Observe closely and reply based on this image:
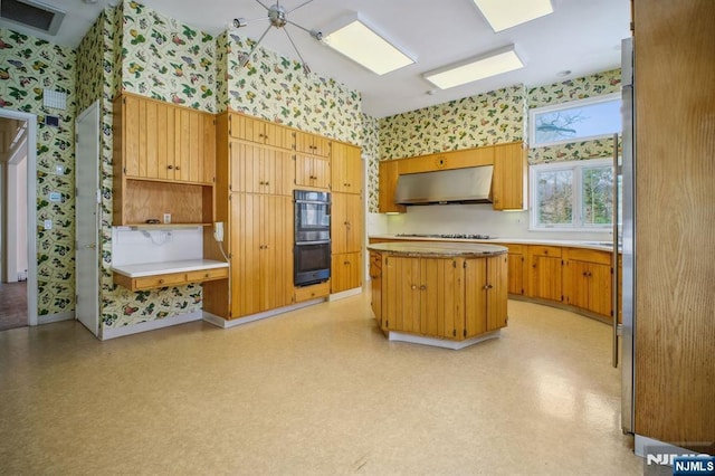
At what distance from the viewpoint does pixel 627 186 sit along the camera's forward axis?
1.78 metres

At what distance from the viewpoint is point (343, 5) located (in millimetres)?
3293

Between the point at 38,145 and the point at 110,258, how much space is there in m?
1.66

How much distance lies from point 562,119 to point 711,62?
13.4ft

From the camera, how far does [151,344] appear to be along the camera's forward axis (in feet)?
10.8

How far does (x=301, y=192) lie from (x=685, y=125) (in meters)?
3.78

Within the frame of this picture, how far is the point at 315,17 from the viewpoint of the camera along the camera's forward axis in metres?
3.49

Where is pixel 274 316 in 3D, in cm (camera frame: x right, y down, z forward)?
(-106, 100, 433)

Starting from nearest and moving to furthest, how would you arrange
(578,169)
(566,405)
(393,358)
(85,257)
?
(566,405) → (393,358) → (85,257) → (578,169)

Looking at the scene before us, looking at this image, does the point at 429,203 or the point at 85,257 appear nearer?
the point at 85,257

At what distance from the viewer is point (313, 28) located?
3686 millimetres

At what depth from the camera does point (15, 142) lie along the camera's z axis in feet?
19.0

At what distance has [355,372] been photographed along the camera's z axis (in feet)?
8.86

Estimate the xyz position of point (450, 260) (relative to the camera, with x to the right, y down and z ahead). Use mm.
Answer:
(839, 206, 3070)

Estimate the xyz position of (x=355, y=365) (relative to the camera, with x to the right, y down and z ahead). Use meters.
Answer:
(-0.01, 1.06, 2.82)

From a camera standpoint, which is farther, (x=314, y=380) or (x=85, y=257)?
(x=85, y=257)

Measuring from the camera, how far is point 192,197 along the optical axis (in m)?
4.07

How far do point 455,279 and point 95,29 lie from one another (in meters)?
4.43

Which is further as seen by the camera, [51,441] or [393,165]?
[393,165]

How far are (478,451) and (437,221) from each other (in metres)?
5.04

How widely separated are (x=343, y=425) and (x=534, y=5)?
12.3 feet

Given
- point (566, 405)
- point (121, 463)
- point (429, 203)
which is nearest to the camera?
point (121, 463)

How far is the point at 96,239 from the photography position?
11.4 ft
